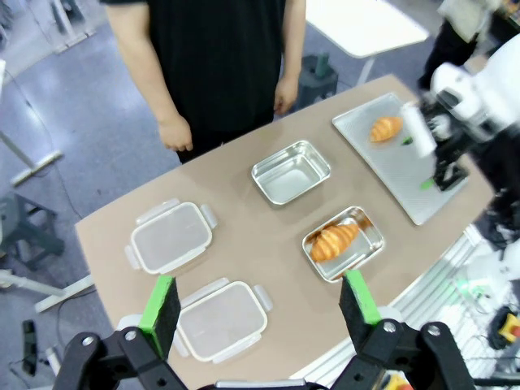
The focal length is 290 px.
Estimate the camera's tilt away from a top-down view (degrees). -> 25
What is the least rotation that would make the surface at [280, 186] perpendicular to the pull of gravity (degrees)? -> 2
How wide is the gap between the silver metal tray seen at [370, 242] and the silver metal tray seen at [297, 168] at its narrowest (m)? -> 0.099
